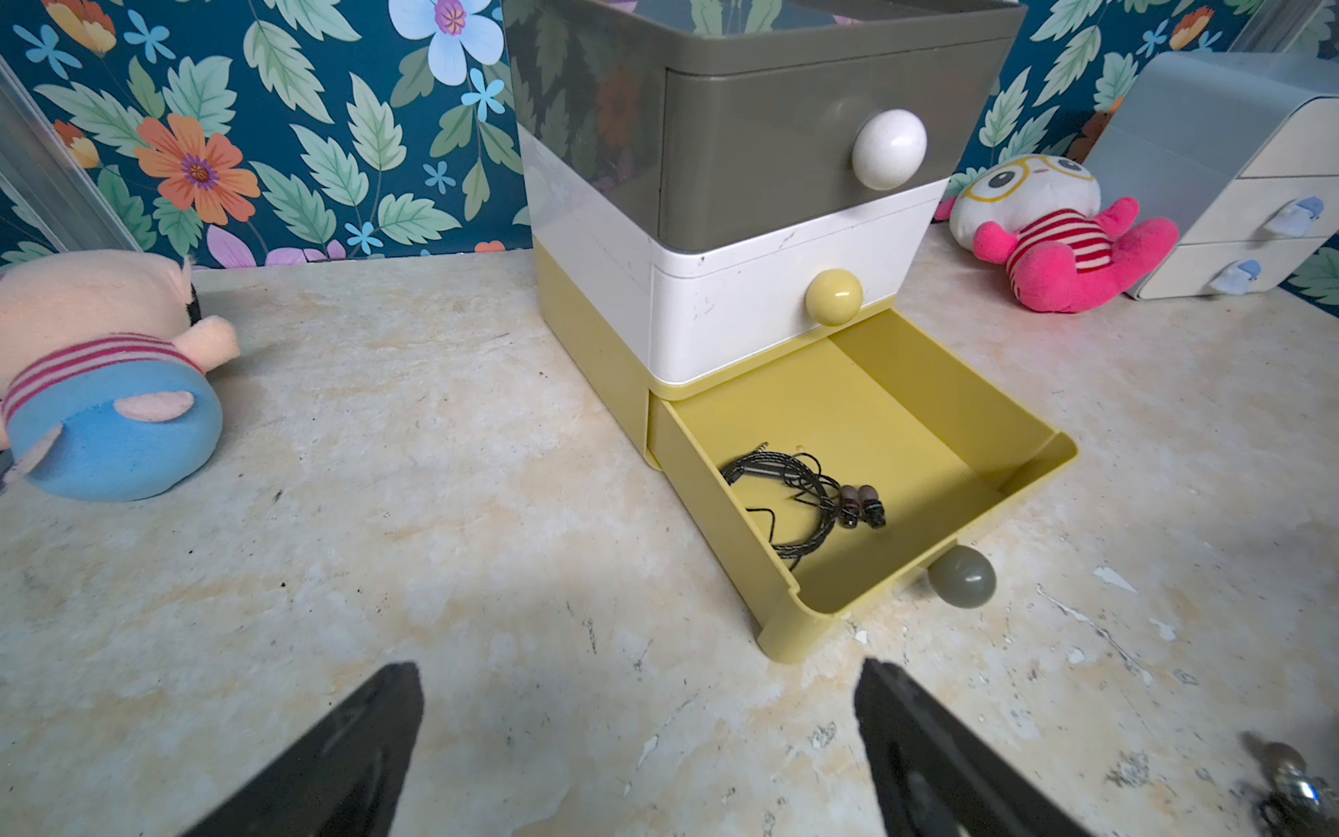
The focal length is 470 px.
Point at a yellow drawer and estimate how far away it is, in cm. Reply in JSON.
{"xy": [872, 399], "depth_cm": 35.1}
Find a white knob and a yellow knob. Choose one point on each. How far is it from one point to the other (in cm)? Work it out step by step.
White knob: at (890, 141), depth ≈ 19.3 cm
Yellow knob: at (834, 298), depth ≈ 24.6 cm
Difference across the image ≈ 4.8 cm
Depth difference = 24.6 - 19.3 = 5.3 cm
Straight-line distance = sqrt(difference across the image^2 + depth difference^2) = sqrt(4.8^2 + 5.3^2) = 7.2 cm
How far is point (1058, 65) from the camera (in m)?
0.50
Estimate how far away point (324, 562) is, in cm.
26.3
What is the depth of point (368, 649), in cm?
23.4
